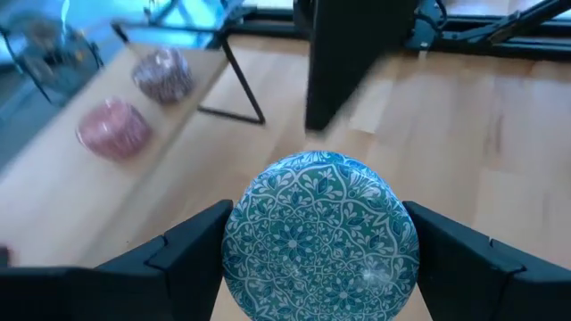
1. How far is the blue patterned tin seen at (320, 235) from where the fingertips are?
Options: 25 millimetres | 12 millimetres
25 millimetres
